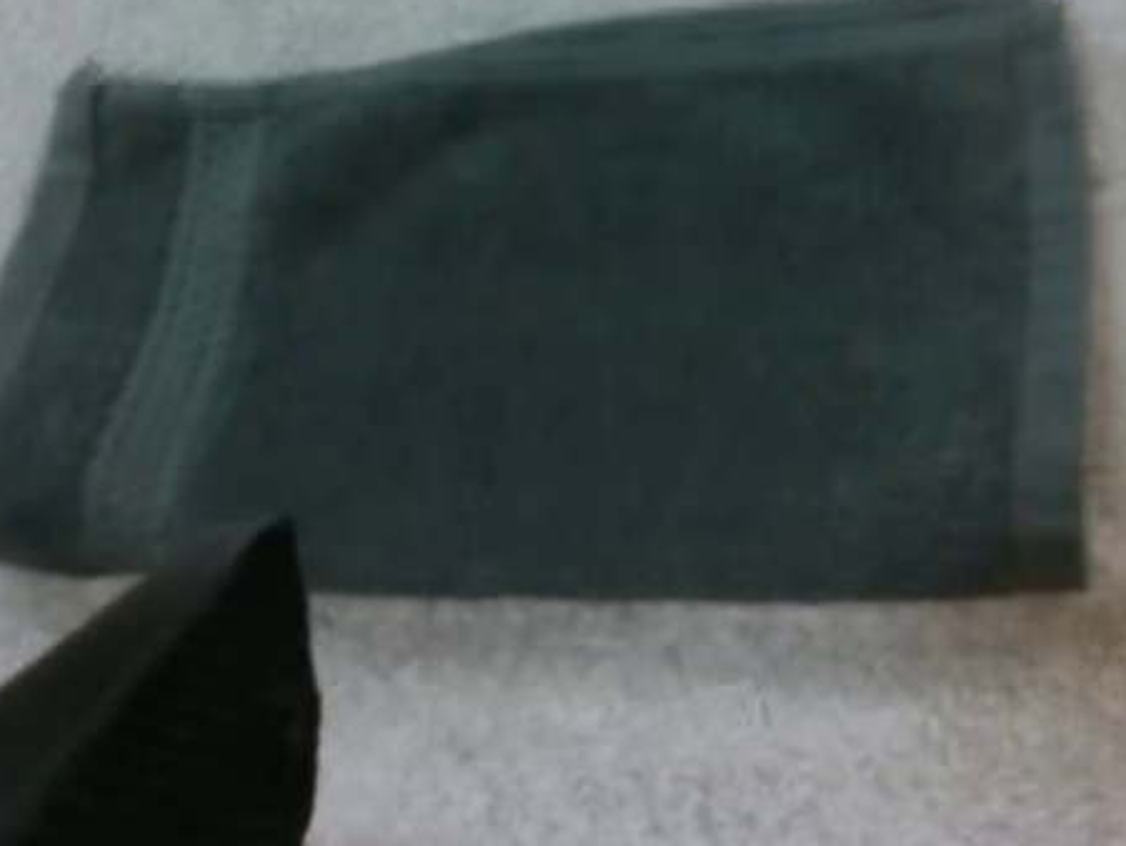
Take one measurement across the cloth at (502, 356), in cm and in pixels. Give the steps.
Actual span ≈ 14.6 cm
Edge pixels: (502, 43), (502, 591)
Span in the image = 591 - 43 = 548 px
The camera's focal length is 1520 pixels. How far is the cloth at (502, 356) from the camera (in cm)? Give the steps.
Distance = focal length · actual span / span in the image = 1520 · 14.6 / 548 = 40.5 cm
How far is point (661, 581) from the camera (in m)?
0.356
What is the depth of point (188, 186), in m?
0.431
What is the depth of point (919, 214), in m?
0.365
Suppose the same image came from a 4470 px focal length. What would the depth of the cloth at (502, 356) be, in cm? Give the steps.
Distance = focal length · actual span / span in the image = 4470 · 14.6 / 548 = 119.1 cm
